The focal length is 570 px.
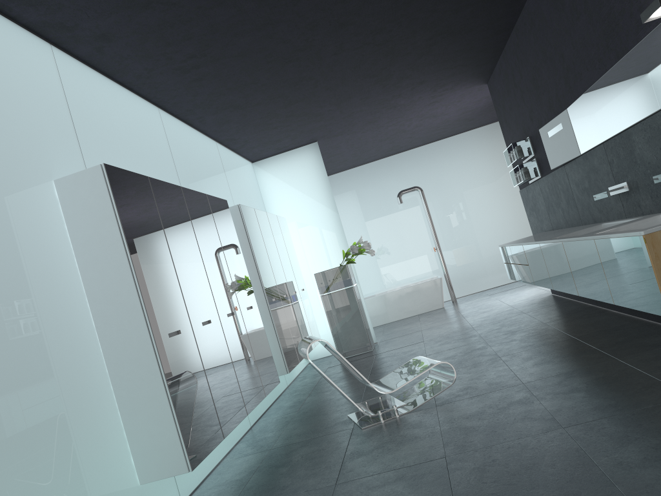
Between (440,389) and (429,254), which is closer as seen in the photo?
(440,389)

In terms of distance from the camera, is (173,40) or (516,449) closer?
(516,449)

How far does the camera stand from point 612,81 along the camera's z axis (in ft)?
16.3

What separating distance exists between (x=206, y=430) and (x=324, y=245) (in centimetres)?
624

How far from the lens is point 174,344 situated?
13.8 feet

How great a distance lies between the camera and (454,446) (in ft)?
13.0

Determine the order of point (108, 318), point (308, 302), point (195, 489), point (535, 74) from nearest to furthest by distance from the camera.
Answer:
point (108, 318), point (195, 489), point (535, 74), point (308, 302)

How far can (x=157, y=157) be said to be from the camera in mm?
6071

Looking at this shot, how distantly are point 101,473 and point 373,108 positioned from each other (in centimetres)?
719

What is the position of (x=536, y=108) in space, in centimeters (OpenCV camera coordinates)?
(271, -200, 753)

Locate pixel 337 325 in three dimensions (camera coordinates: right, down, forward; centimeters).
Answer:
(11, 108, 951)

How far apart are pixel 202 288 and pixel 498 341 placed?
12.8 feet

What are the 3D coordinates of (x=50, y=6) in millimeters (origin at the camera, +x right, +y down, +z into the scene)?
(-2006, -1814, 4093)

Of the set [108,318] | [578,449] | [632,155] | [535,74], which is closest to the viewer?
[578,449]

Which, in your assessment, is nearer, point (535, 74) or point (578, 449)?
point (578, 449)

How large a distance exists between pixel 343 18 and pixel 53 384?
4.27 metres

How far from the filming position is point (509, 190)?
13.6 meters

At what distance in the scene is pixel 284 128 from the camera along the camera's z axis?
8.90 metres

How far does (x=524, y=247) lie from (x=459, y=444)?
381 cm

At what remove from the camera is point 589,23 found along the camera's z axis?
204 inches

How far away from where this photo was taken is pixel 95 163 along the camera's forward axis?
4.70m

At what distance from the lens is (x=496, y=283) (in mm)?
13657

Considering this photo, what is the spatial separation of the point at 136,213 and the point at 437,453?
2.76 meters
